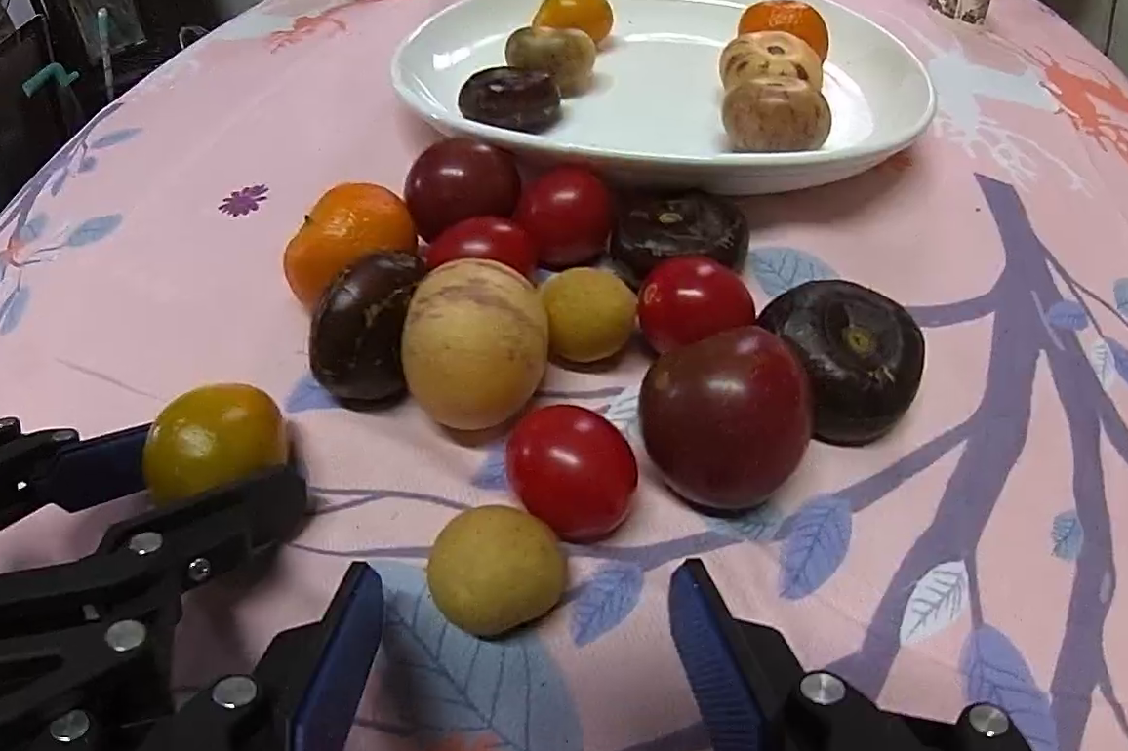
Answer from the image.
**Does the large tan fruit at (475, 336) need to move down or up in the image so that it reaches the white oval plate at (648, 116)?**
up

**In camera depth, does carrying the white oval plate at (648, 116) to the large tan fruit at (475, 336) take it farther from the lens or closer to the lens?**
closer

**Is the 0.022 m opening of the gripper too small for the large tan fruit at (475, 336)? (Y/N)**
Y

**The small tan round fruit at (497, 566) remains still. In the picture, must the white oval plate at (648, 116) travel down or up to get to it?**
down

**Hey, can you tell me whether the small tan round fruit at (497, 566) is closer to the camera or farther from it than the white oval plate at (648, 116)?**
closer

